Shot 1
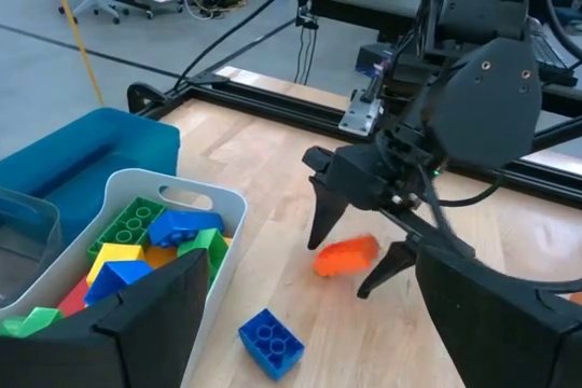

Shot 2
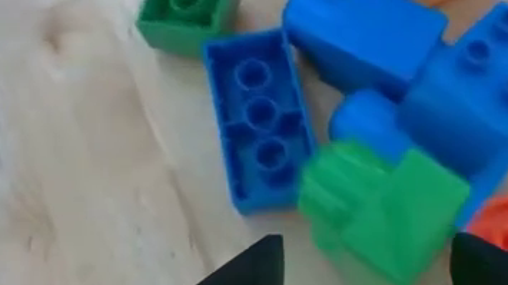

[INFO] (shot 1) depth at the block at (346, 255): 0.343 metres
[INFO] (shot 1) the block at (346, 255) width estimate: 0.033 metres
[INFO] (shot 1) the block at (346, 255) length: 0.072 metres
